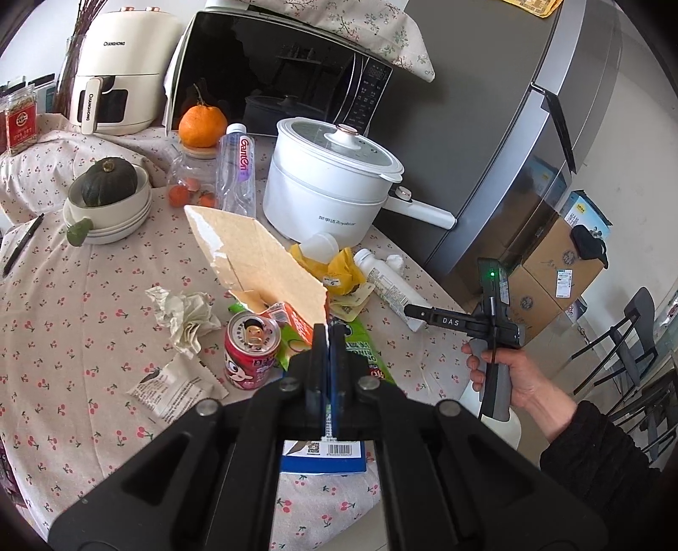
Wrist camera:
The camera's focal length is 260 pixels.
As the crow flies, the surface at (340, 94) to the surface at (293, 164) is 25.7 cm.
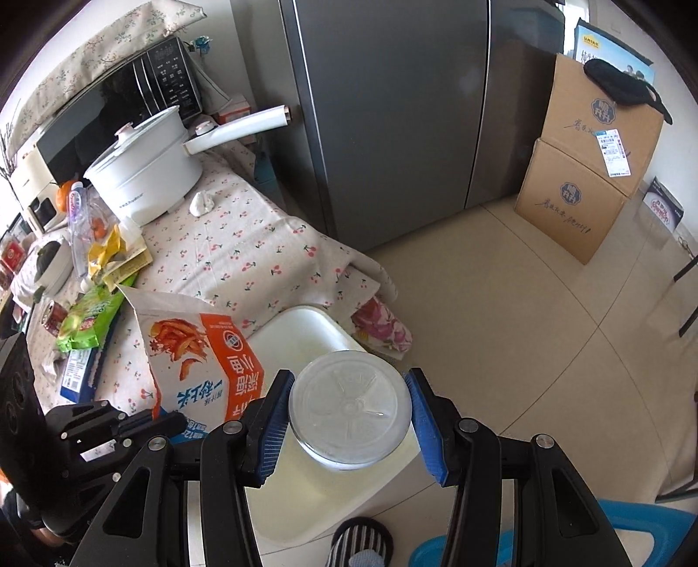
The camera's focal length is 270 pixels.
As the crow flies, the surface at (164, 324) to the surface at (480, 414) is 54.5 cm.
